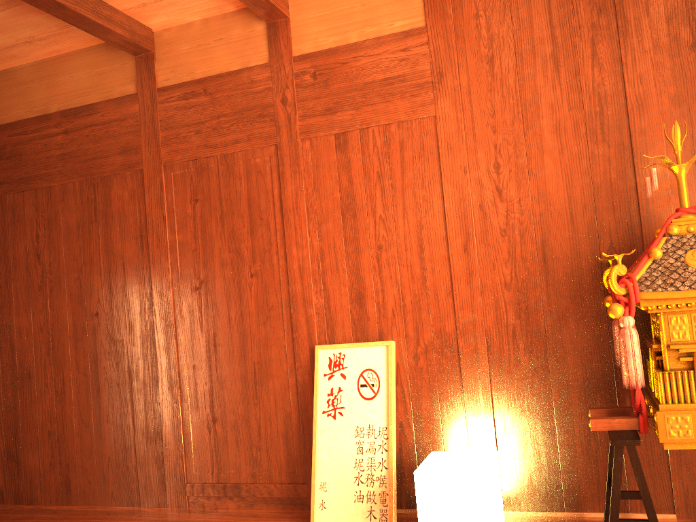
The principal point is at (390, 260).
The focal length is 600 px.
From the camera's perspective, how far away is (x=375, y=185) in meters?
2.83

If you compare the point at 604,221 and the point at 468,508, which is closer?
the point at 468,508

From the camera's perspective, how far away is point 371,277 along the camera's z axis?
9.25ft

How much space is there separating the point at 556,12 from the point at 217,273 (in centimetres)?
203

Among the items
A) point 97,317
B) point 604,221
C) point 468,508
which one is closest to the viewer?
point 468,508

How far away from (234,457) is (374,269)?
3.95 ft

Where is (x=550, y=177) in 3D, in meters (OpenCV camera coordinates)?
(0.69, -0.36, 2.58)

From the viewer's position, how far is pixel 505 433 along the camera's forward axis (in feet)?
8.58

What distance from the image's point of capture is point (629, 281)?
195cm

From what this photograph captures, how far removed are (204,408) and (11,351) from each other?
1322 mm

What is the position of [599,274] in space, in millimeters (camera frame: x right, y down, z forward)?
(877, 58, 2513)

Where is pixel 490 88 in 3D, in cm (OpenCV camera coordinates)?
(45, -77, 267)

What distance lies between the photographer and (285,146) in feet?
9.73

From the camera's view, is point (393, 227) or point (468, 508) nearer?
point (468, 508)

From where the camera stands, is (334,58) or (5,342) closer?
(334,58)

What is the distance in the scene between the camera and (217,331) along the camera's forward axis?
307 centimetres

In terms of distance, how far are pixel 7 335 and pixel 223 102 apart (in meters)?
1.90

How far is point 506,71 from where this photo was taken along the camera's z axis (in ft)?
8.71

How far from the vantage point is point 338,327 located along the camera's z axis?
2867mm

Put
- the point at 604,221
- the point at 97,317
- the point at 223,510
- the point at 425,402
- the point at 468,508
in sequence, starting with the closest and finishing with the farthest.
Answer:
the point at 468,508, the point at 604,221, the point at 425,402, the point at 223,510, the point at 97,317

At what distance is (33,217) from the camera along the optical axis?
3.46 metres

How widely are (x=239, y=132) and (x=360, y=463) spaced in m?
1.72

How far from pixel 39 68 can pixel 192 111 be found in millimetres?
1102
